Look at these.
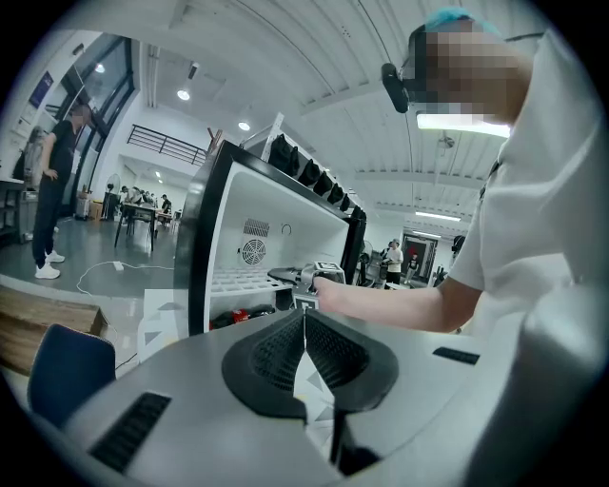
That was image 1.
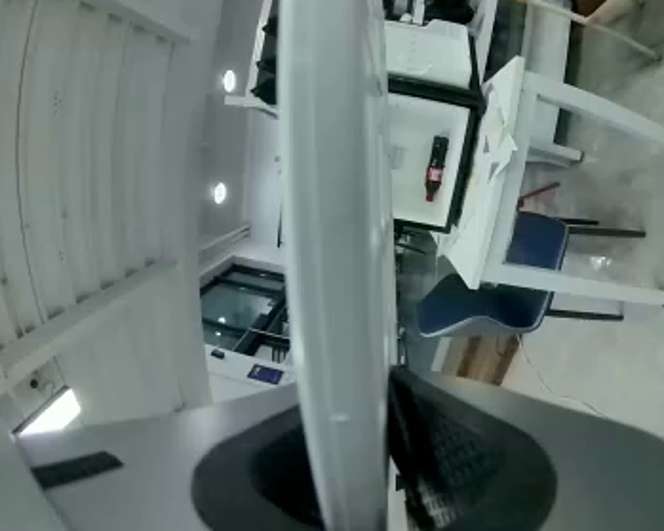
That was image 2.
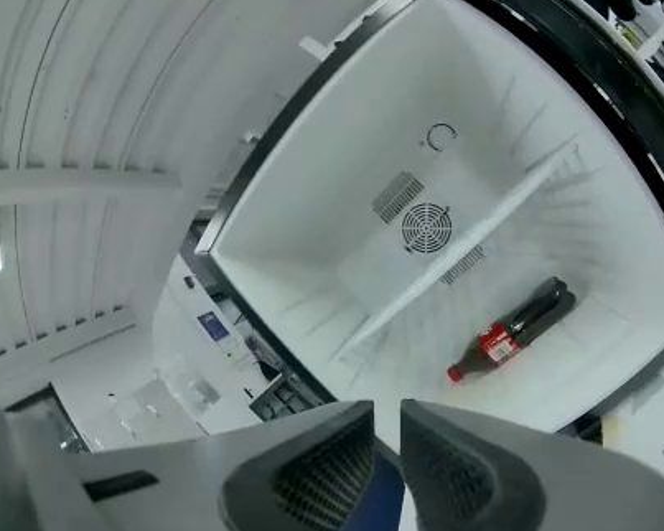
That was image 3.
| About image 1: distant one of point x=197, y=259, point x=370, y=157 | point x=370, y=157 |
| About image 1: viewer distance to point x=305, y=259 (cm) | 51.7 |
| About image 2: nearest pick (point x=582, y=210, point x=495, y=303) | point x=495, y=303 |
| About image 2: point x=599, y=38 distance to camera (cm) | 83.3 |
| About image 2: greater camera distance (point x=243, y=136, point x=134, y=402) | point x=243, y=136 |
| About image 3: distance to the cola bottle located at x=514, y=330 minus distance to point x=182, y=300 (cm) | -288.2 |
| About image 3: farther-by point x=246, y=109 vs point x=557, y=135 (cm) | 155.7 |
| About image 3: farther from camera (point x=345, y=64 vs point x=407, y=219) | point x=407, y=219 |
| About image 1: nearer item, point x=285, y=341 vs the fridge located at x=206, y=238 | point x=285, y=341 |
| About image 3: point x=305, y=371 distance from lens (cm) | 27.0 |
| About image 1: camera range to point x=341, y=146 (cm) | 222.9 |
